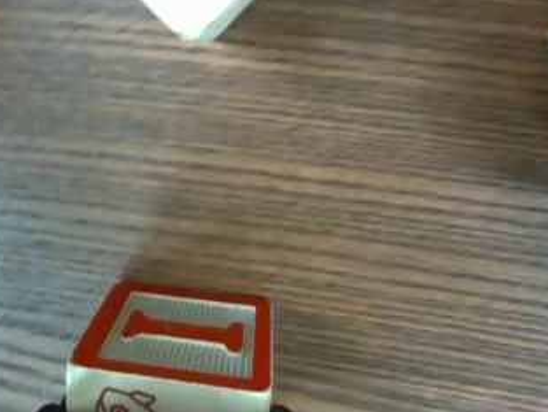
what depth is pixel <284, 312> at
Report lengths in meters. about 0.106m
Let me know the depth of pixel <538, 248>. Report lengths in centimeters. about 10.2cm
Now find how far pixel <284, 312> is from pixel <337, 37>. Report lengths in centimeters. about 4.8cm
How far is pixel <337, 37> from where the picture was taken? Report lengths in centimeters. about 9.2cm
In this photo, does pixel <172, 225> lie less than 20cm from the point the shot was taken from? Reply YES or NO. YES
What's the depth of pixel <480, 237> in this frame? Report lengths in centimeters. about 10.2cm
